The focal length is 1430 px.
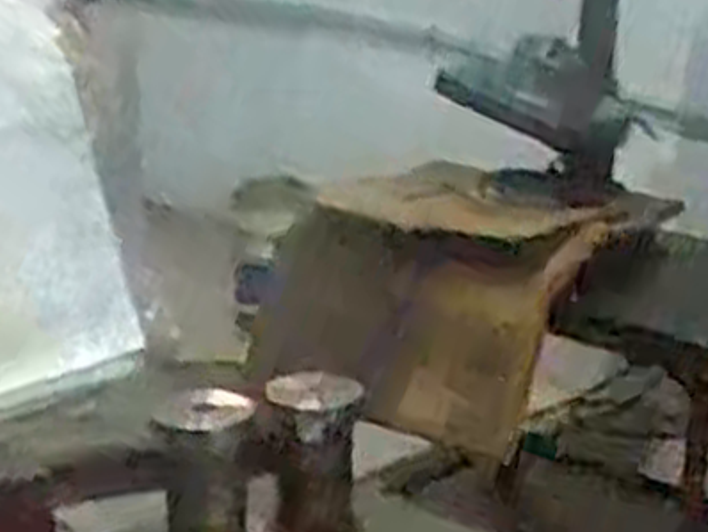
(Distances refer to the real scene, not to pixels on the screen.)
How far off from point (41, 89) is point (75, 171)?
5.8cm

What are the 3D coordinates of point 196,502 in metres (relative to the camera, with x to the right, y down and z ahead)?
(-0.110, 0.166, 1.006)

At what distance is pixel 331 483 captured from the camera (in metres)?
0.969

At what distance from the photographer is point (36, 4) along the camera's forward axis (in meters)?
0.986

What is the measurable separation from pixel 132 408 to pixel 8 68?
24.4 cm

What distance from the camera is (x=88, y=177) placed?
39.48 inches

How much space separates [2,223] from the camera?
0.984 metres

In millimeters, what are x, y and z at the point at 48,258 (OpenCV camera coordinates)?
(-208, -4, 999)

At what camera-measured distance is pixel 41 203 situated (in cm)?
99.4

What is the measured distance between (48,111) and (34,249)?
9.4cm

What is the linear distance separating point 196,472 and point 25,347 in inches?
5.72

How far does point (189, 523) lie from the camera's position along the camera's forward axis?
3.316 ft

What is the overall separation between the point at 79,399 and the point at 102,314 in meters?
0.062

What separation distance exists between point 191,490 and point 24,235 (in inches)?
8.19

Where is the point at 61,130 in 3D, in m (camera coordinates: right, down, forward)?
(-0.198, -0.091, 0.996)

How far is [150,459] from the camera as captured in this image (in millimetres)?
1015

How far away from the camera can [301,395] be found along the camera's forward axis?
97.7 centimetres

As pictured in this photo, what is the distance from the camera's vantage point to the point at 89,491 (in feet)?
3.345
